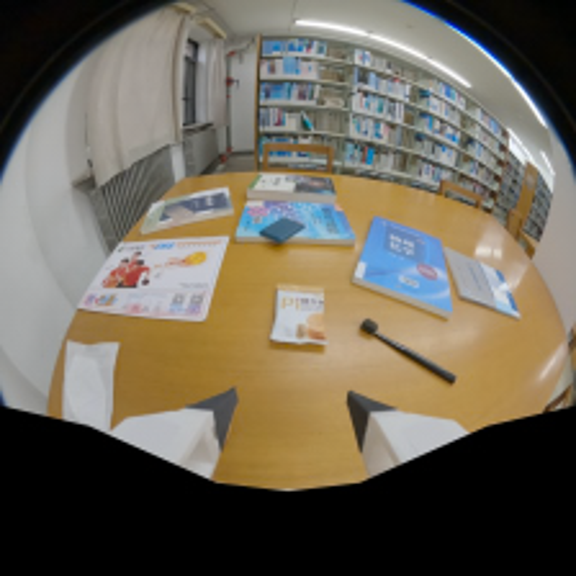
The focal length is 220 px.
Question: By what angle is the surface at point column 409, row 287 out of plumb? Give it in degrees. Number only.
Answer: 90

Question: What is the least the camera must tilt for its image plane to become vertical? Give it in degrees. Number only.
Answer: 46

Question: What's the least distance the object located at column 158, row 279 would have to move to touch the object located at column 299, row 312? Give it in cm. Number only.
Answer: 10

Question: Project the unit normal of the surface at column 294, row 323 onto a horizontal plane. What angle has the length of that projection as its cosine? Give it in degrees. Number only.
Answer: 88

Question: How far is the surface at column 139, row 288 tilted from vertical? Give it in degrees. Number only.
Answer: 90

